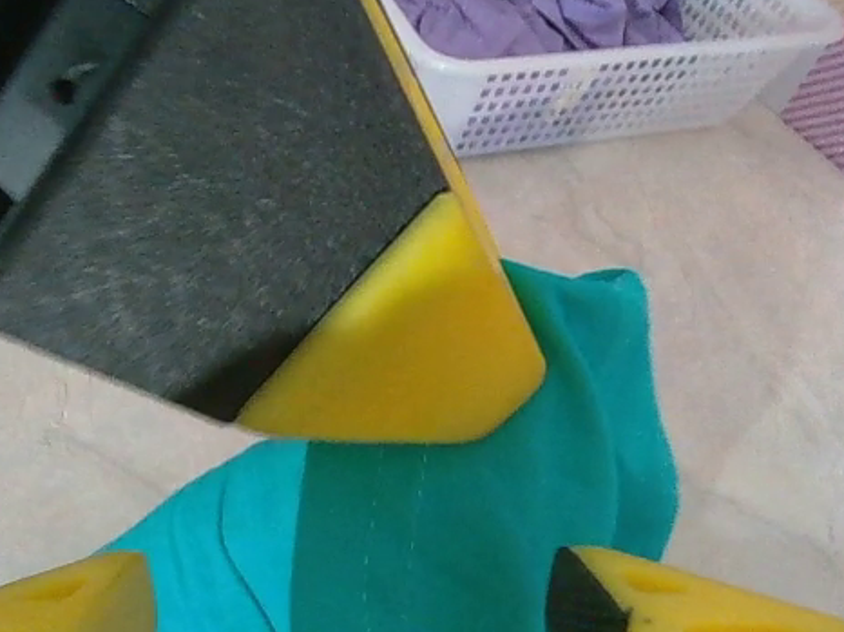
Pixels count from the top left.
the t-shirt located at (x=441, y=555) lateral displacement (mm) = 12 right
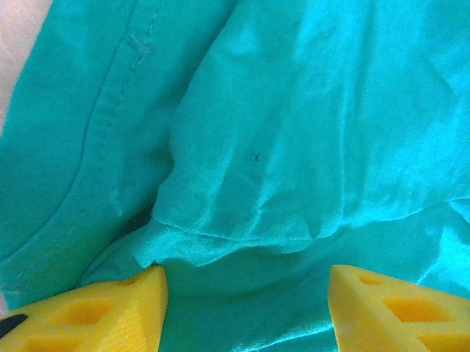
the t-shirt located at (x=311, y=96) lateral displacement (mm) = 22 right
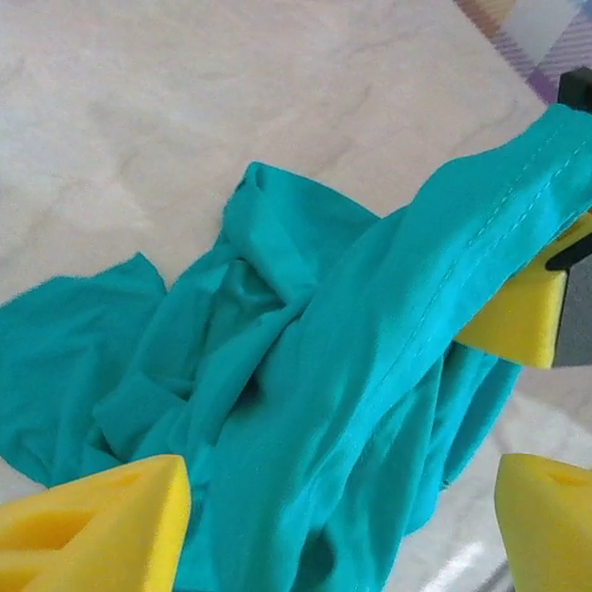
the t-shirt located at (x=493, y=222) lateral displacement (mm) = 29 right
